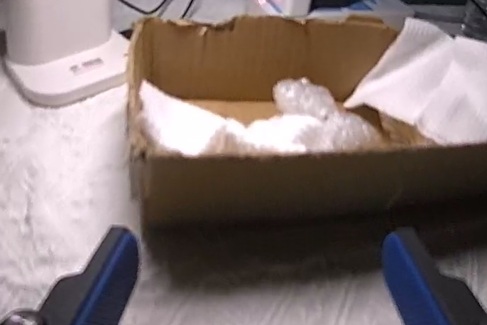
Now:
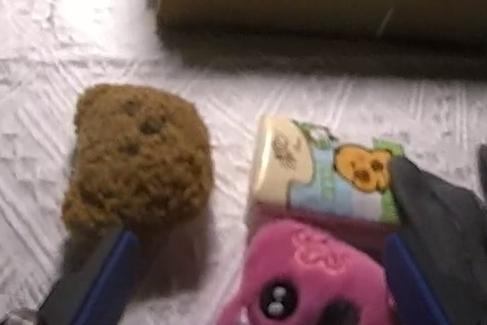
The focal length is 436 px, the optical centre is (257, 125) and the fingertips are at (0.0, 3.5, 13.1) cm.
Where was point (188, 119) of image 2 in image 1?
out of view
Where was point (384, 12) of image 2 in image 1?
[392, 192]
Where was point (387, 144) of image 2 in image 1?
out of view
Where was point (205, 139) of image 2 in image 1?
out of view
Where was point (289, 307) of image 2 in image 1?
out of view
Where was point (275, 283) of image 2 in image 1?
out of view
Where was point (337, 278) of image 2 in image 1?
out of view
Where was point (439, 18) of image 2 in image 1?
[452, 185]
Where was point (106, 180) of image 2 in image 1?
out of view
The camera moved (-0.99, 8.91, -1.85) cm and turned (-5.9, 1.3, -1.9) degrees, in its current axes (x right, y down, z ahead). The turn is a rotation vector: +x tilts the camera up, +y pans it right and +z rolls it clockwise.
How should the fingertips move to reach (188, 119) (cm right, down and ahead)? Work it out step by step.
Same point in image 1: out of view, so can't triangulate
Depth by eye ~ 16.2 cm
Right of the camera = (x - centre x) * depth / focal length = (188 - 257) * 16.2 / 436 = -2.6 cm
Down from the camera = (y - centre y) * depth / focal length = (119 - 125) * 16.2 / 436 = -0.2 cm
Offset = (right, down, depth) - fingertips = (-2.6, -0.2, 16.2) - (0.0, 3.5, 13.1) = (-2.6, -3.7, 3.1) cm
Between the fingers? no
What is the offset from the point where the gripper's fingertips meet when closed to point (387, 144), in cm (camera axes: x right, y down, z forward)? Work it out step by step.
Same point in image 1: out of view, so can't triangulate
Depth by eye ~ 18.0 cm
Right of the camera = (x - centre x) * depth / focal length = (387 - 257) * 18.0 / 436 = 5.4 cm
Down from the camera = (y - centre y) * depth / focal length = (144 - 125) * 18.0 / 436 = 0.8 cm
Offset = (right, down, depth) - fingertips = (5.4, 0.8, 18.0) - (0.0, 3.5, 13.1) = (5.4, -2.7, 4.9) cm
Between the fingers? no
